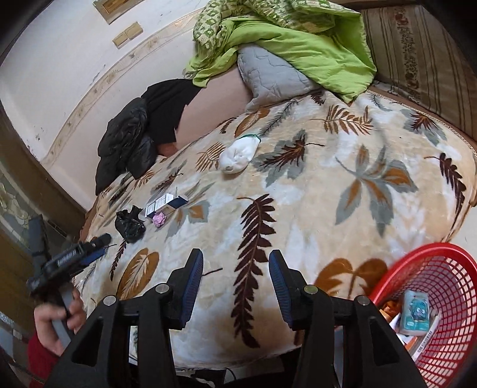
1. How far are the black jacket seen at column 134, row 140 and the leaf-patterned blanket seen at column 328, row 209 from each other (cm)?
about 74.7 centimeters
